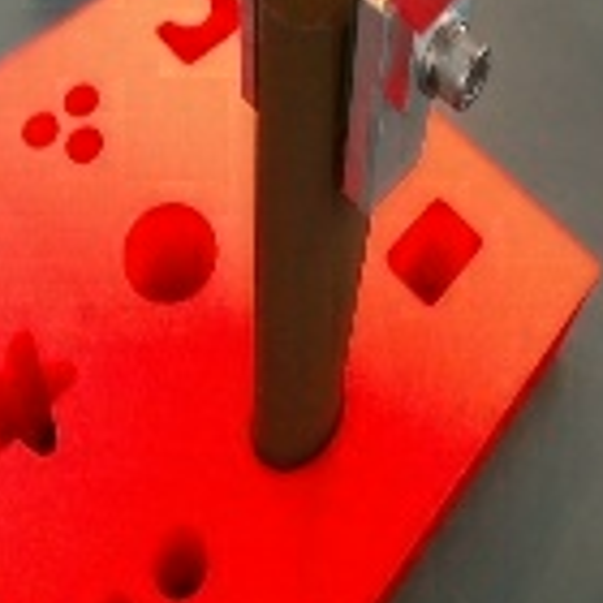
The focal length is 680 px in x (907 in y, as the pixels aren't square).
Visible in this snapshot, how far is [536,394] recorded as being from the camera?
29.8cm

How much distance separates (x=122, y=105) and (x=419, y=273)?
0.14 meters

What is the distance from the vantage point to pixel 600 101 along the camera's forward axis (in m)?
0.38

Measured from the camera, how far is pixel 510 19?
0.41 metres

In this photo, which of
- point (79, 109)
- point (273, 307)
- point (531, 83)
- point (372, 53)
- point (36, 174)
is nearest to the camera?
point (372, 53)

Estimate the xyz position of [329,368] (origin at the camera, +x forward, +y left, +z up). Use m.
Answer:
(0.192, -0.008, -0.014)

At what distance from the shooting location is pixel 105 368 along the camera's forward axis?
0.23m

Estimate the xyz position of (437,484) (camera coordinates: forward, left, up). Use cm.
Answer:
(22.3, -4.4, -4.4)

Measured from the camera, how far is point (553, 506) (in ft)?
0.91

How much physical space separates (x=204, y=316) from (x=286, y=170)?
107 millimetres

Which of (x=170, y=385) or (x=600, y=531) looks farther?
(x=600, y=531)

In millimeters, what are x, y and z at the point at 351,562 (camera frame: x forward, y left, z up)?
(211, -15, -60)

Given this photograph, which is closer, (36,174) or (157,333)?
(157,333)

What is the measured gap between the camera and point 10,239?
0.818 feet

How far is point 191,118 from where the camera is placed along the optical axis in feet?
0.92

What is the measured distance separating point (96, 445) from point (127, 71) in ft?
0.43

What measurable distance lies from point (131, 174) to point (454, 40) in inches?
7.17

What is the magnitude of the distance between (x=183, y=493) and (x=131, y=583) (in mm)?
25

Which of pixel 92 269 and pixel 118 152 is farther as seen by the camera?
pixel 118 152

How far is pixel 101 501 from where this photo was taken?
0.21m

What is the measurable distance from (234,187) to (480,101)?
6.76 inches

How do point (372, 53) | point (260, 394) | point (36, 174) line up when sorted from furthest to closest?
1. point (36, 174)
2. point (260, 394)
3. point (372, 53)

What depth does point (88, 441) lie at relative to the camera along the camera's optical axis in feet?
0.72
